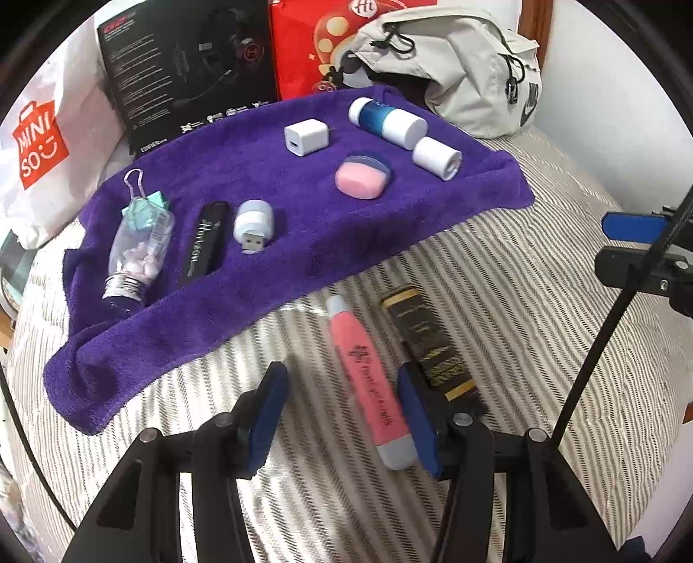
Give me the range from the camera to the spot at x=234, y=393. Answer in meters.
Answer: About 0.119 meters
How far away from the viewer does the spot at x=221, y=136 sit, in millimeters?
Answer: About 211 millimeters
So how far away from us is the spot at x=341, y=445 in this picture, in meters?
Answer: About 0.107 meters
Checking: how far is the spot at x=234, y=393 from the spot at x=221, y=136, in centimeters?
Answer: About 24.1 centimeters
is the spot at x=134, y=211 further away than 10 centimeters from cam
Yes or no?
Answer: Yes
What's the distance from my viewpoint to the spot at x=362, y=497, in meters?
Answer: About 0.094 meters
